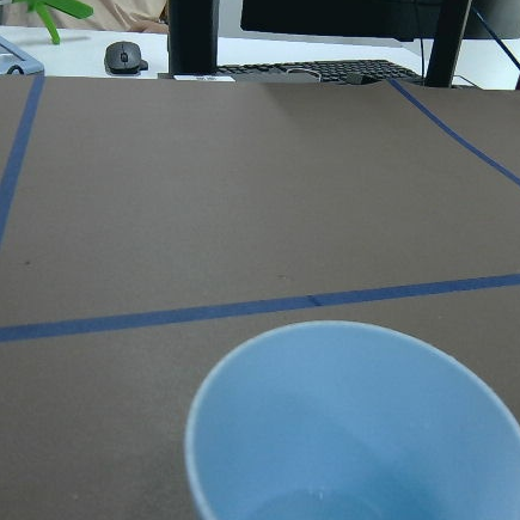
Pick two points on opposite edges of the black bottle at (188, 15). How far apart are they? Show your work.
Physical size ≈ 6.7 cm
Opposite edges: (169, 15), (218, 15)
Size in the image = 218 - 169 = 49 px
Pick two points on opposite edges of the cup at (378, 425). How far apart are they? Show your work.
Physical size ≈ 7.8 cm
Opposite edges: (187, 425), (518, 425)
Size in the image = 518 - 187 = 331 px
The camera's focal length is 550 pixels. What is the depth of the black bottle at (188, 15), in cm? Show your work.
Depth = focal length × physical size / size in the image = 550 × 6.7 / 49 = 75.2 cm
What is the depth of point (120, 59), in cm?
93.3
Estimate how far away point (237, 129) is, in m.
0.509
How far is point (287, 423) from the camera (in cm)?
16.3
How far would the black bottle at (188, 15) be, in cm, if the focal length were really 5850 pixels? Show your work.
Depth = focal length × physical size / size in the image = 5850 × 6.7 / 49 = 799.9 cm
